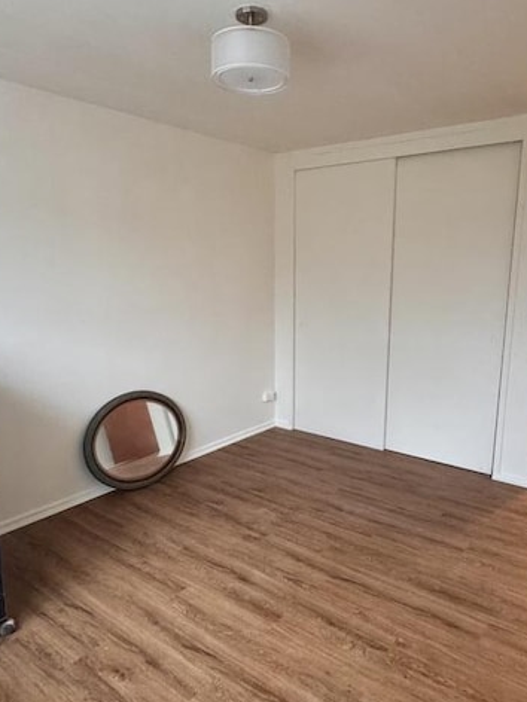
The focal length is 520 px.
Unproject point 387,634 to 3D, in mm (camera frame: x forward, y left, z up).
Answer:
(2029, -507, -1153)

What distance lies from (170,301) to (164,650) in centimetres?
223

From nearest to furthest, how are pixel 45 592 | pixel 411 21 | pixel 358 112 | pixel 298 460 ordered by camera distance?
pixel 411 21, pixel 45 592, pixel 358 112, pixel 298 460

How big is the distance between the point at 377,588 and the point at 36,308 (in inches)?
90.2

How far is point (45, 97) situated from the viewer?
2854 mm

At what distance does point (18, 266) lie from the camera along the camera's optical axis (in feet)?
9.27

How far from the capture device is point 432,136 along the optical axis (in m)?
3.46

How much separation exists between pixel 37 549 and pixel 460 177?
3.39m

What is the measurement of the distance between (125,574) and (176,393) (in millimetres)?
1509

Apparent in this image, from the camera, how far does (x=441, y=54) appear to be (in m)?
2.22

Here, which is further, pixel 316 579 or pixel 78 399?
pixel 78 399

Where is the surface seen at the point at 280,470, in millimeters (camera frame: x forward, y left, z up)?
(3685, -133, -871)

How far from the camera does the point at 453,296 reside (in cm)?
357

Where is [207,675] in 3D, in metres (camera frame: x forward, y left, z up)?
(1.83, 0.20, -1.18)

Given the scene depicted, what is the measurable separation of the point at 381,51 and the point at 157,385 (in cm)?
240

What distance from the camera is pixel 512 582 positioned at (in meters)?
2.34

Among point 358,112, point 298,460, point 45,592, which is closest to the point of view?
point 45,592

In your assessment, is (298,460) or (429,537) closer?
(429,537)

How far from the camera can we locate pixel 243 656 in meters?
1.93

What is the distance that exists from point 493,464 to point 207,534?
201 centimetres

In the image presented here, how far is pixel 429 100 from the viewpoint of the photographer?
2.85 metres

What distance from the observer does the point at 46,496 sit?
3.06 meters

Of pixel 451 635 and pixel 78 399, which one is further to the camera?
pixel 78 399
